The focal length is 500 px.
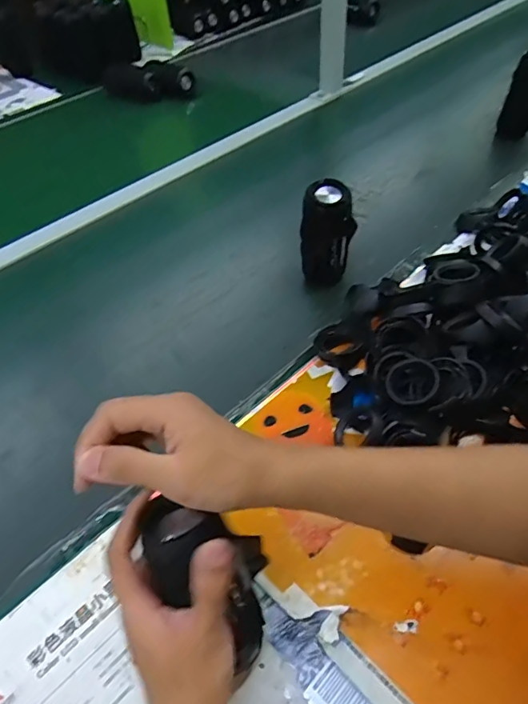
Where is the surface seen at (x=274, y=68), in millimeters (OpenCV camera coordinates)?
(29, -831, 1464)

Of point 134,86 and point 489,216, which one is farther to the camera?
point 134,86

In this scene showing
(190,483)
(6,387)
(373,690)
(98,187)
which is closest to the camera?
(190,483)

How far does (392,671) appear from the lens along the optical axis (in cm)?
41.2

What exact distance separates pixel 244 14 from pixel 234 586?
5.988 ft

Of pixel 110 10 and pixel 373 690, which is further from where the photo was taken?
pixel 110 10

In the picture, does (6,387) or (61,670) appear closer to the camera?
(61,670)

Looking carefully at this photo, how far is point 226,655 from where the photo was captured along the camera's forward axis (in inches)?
13.41

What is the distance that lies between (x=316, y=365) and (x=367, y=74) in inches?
40.82

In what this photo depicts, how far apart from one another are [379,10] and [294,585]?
1824 millimetres

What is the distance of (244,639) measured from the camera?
387 mm

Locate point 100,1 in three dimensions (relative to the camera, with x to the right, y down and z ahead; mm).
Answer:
(-483, -1035, 1474)

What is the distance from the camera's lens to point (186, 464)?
314mm

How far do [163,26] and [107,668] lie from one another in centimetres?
164.1

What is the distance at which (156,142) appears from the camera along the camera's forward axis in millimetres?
1435

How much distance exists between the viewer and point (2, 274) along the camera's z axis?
43.12 inches

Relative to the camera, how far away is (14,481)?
58.2cm

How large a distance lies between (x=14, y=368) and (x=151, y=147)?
752 mm

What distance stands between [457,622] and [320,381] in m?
0.30

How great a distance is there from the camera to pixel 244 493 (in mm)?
336

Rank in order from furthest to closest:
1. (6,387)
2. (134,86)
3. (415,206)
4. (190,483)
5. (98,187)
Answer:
(98,187) → (134,86) → (6,387) → (415,206) → (190,483)

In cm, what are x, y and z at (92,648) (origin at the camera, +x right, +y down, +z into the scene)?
(-15.1, 26.1, 44.0)

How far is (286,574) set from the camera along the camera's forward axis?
0.48 meters
